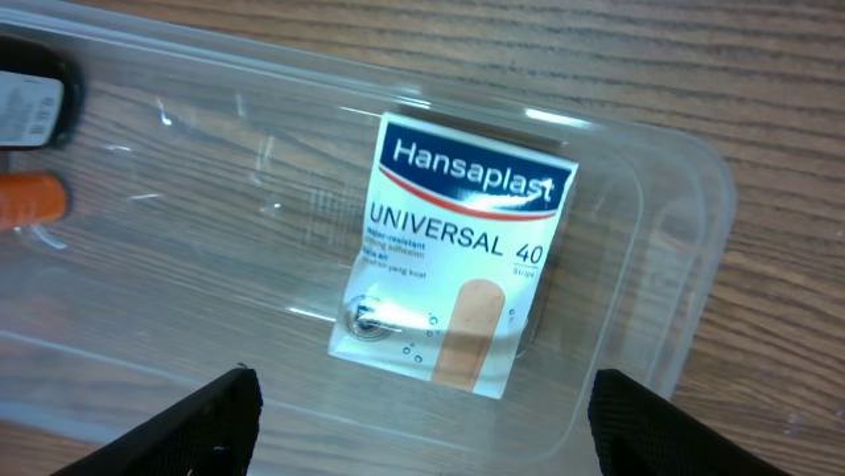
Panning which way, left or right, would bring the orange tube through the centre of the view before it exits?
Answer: Left.
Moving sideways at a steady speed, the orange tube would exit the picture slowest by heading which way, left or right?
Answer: Right.
